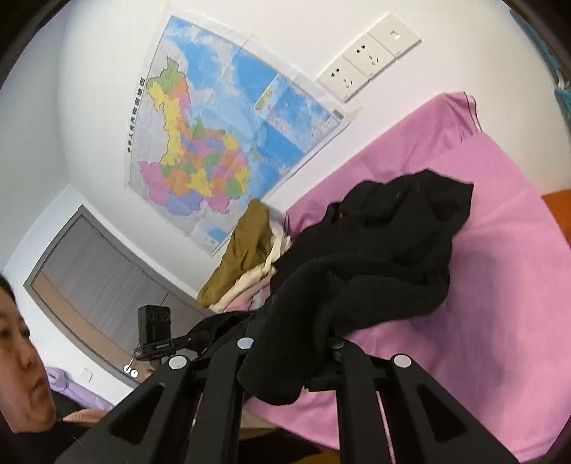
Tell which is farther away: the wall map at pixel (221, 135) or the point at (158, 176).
point at (158, 176)
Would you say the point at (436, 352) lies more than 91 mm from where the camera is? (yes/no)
Yes.
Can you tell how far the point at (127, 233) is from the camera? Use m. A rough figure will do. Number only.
1.45
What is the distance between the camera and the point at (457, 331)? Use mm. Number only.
145
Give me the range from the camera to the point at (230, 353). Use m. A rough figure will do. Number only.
0.07
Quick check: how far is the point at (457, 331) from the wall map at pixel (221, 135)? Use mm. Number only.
704
